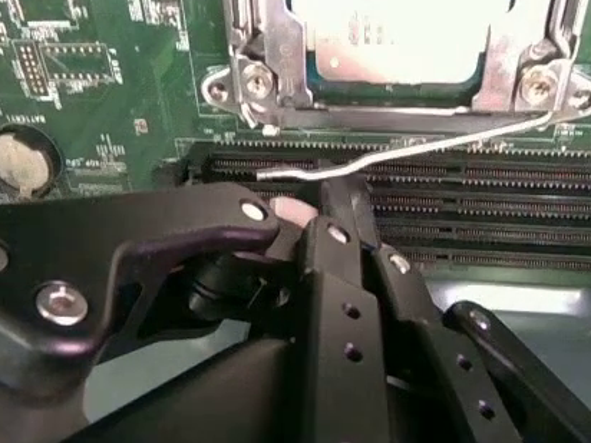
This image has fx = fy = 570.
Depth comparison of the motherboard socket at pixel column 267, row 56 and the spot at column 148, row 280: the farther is the motherboard socket at pixel column 267, row 56.
